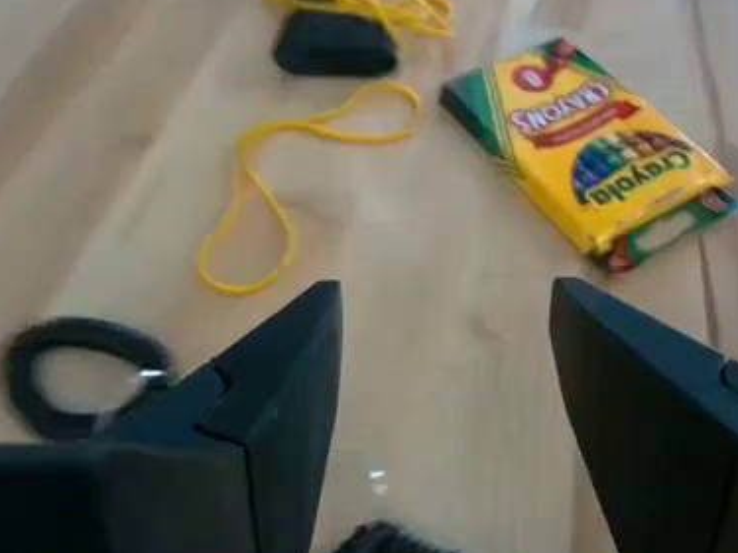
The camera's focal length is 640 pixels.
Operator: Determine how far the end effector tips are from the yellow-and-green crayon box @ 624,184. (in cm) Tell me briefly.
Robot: Around 15.5 cm to the yellow-and-green crayon box.
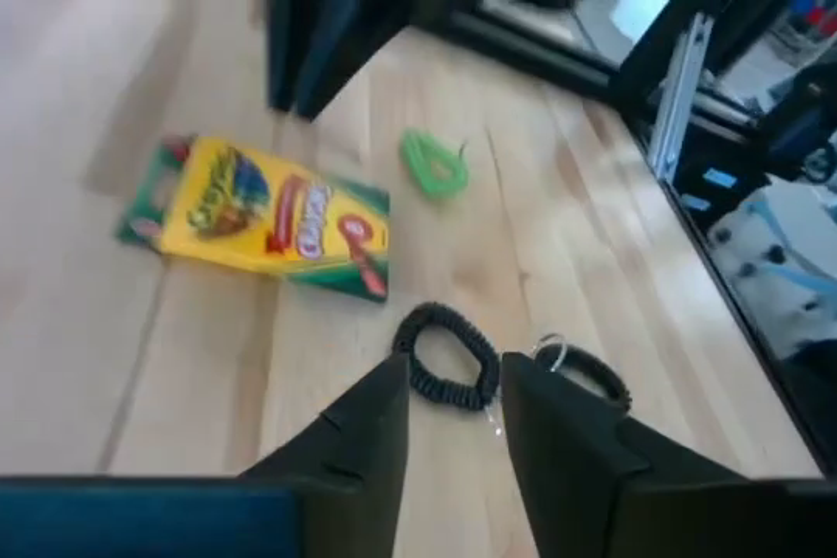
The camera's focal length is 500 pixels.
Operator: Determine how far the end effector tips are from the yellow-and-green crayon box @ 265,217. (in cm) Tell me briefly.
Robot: Around 14.5 cm to the yellow-and-green crayon box.
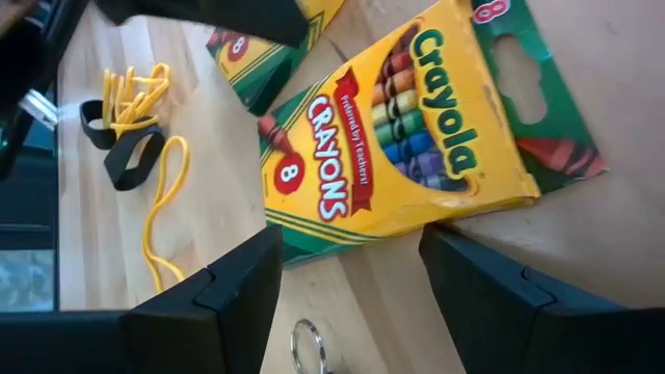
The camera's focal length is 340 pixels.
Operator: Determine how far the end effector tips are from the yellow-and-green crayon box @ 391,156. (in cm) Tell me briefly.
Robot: Around 2.9 cm to the yellow-and-green crayon box @ 391,156.
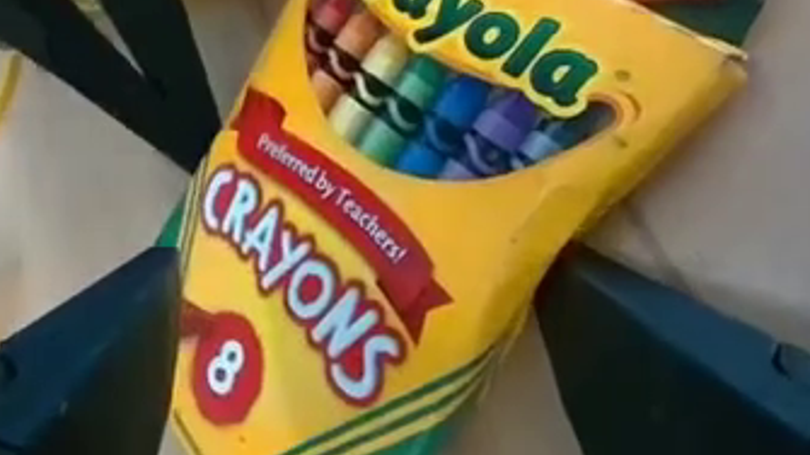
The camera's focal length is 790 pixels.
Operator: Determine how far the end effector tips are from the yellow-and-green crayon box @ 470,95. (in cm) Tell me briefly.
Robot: Around 3.0 cm to the yellow-and-green crayon box @ 470,95.
